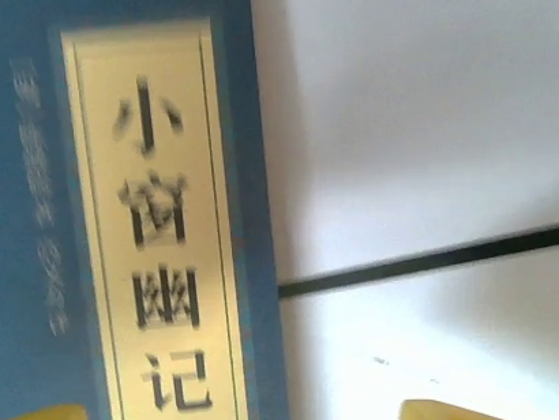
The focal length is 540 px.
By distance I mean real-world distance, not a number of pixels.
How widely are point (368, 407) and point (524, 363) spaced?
35 millimetres

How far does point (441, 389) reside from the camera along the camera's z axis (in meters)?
0.12

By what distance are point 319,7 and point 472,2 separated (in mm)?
29

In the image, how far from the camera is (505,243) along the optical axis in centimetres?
10.5

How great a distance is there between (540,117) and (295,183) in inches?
1.94

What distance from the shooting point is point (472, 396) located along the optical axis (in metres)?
0.11

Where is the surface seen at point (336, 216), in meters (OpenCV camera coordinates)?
(0.012, 0.001, 0.119)

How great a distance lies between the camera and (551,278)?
4.02 inches

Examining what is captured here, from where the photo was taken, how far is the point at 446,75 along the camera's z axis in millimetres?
104

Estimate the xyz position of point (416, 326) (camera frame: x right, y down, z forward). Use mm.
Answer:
(29, 25, 116)

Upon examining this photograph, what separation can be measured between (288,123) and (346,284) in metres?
0.04

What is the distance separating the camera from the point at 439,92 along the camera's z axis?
0.345 ft

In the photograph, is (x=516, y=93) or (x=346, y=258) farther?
(x=346, y=258)

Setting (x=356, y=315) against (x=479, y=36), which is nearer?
(x=479, y=36)

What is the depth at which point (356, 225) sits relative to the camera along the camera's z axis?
117mm

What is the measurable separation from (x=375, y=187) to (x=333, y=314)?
3.1 cm

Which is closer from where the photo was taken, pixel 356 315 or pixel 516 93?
pixel 516 93

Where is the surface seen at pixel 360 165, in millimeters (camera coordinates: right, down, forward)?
(17, -9, 115)

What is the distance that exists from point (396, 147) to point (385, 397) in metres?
0.06

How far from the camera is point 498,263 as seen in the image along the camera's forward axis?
0.11 meters

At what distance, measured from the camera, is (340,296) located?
122mm
